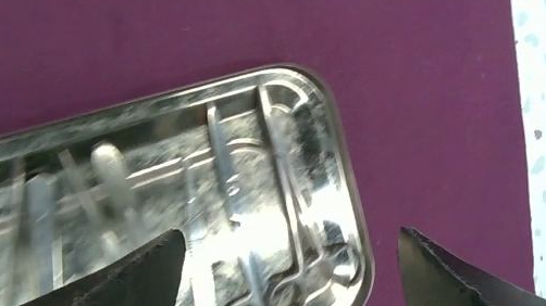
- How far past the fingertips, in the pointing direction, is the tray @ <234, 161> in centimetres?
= 7.3
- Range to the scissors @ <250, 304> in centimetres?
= 23.9
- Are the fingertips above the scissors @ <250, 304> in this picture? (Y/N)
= Y
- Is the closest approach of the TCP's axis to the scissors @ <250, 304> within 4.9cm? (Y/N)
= N
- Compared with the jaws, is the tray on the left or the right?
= left
